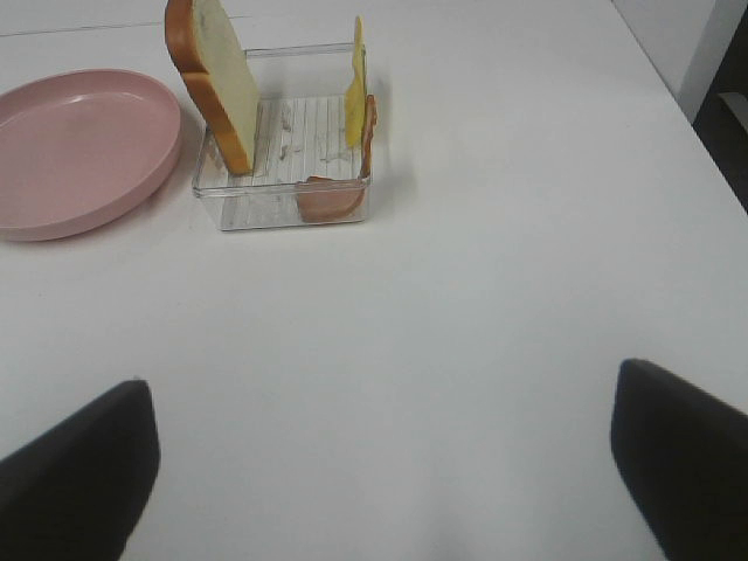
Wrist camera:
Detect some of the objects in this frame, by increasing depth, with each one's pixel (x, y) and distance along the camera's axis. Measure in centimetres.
bread slice: [201, 40]; 42.7 cm
clear plastic basket: [305, 173]; 49.8 cm
yellow cheese slice: [355, 95]; 51.0 cm
pink plate: [80, 151]; 52.5 cm

